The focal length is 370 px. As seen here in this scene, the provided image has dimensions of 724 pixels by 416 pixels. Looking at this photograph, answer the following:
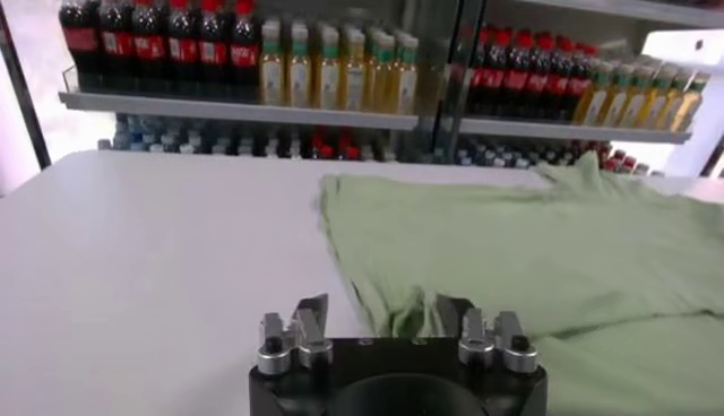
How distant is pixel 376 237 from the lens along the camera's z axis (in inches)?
14.50

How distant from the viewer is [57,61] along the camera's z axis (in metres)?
1.256

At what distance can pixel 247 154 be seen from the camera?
3.497 feet

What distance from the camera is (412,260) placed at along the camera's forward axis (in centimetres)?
34.5

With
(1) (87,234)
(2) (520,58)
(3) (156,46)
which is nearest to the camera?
(1) (87,234)

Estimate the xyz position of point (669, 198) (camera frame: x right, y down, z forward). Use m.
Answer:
(0.448, -0.023, 0.540)

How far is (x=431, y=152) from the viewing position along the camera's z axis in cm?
102.0

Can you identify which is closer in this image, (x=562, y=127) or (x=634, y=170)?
(x=562, y=127)

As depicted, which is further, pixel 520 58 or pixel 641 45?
pixel 641 45

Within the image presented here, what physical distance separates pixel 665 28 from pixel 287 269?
5.850 feet

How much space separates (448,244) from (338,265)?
0.118m

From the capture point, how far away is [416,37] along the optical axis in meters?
1.027

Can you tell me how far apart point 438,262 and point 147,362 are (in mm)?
239

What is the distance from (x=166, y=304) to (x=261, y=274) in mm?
72

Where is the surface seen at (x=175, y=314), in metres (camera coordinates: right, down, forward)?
(-0.130, 0.070, 0.259)

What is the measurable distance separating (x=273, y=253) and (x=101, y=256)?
0.447 ft

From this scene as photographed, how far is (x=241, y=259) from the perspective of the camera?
0.319 metres

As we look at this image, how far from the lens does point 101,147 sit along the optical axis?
1.005 meters

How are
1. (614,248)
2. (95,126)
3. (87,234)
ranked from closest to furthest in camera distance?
(87,234), (614,248), (95,126)

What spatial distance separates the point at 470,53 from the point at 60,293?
908mm

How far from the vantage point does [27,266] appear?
280 mm

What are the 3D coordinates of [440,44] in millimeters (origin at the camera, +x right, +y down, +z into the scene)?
(197, -425, 933)

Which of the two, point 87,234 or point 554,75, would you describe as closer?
point 87,234
